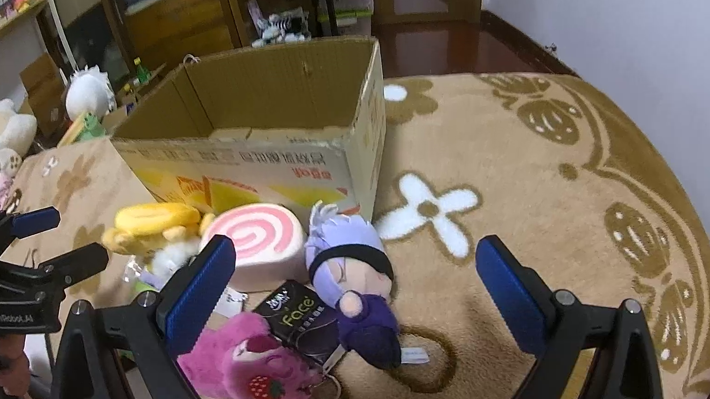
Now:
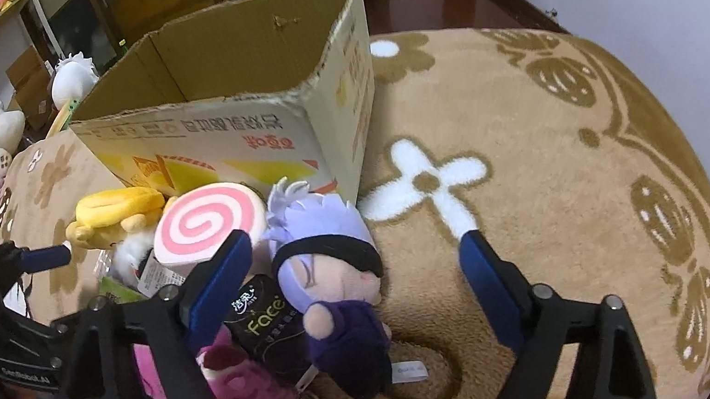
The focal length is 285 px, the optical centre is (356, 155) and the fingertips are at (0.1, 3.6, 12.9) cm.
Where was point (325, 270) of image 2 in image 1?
[354, 270]
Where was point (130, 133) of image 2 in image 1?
[182, 157]
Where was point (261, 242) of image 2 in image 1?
[299, 250]
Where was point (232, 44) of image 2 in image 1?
[263, 83]
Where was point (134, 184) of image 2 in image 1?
[168, 200]
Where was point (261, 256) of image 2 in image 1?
[297, 262]
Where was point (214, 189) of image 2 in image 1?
[256, 208]
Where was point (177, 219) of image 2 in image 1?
[224, 231]
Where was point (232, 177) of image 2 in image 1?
[273, 199]
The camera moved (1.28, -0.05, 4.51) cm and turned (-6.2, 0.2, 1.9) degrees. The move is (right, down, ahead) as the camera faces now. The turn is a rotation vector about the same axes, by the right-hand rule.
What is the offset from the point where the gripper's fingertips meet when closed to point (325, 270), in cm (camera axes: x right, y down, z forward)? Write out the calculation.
In image 1: (354, 270)
Lens distortion: small
With the camera's turn undone = (354, 270) rotated by (6.2, -0.2, -1.9) degrees = (356, 236)
Parallax in y = 236 - 270 = -34 px
Pixels from centre = 236 - 155 = 81 px
Depth = (focal length * move down - pixels from centre * move ahead) / parallax = (285 * (-0.05) - 81 * 4.51) / (-34) = (-14.25 - 365.31) / (-34) = -379.56 / (-34) = 11.2 cm
Right of the camera ~ -1.2 cm
Down from the camera ~ 4.8 cm
Offset = (right, down, depth) - fingertips = (-1.2, 4.8, 11.2) - (0.1, 3.6, 12.9) = (-1.3, 1.2, -1.7) cm
Between the fingers? yes
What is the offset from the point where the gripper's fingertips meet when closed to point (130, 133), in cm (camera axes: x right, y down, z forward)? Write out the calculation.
In image 1: (182, 157)
Lens distortion: too large to triangulate
Estimated depth ~ 13.9 cm
Right of the camera ~ -14.3 cm
Down from the camera ~ -1.4 cm
Offset = (right, down, depth) - fingertips = (-14.3, -1.4, 13.9) - (0.1, 3.6, 12.9) = (-14.4, -5.0, 1.0) cm
Between the fingers? no
